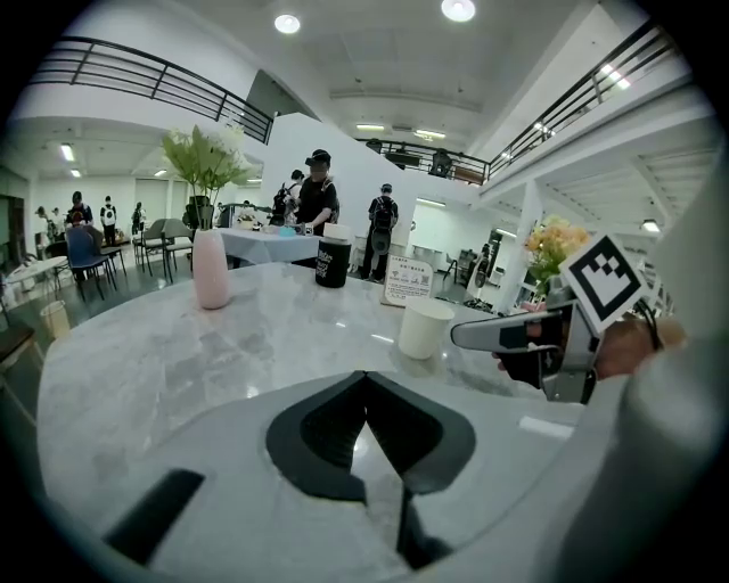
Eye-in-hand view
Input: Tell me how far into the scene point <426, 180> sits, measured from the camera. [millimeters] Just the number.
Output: 4001
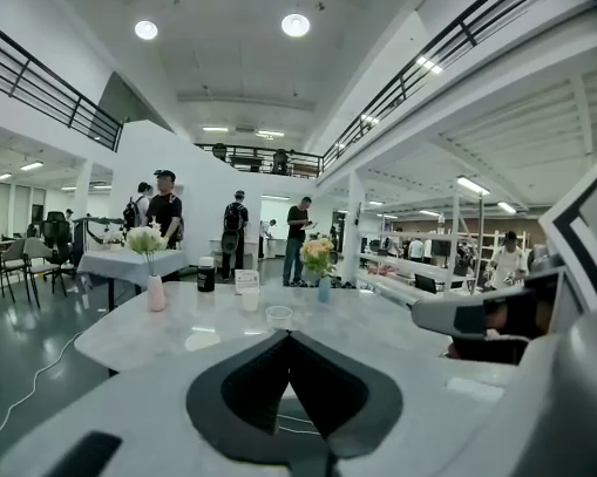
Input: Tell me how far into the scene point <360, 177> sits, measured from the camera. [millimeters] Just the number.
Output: 3451
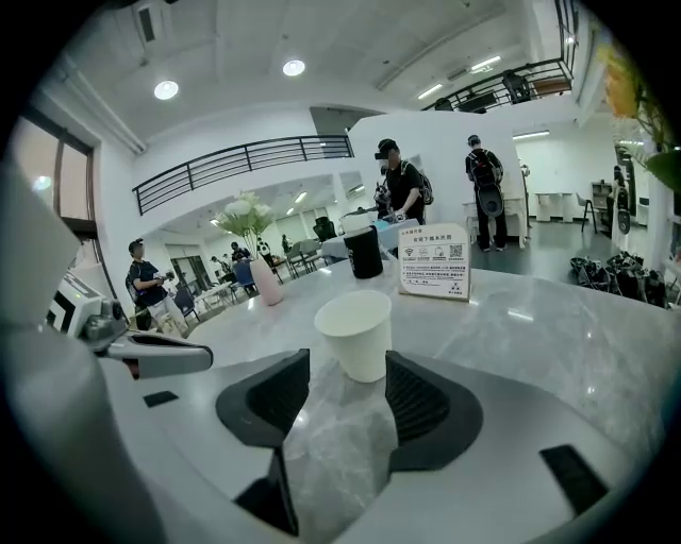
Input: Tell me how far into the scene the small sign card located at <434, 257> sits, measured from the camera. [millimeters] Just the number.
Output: 235
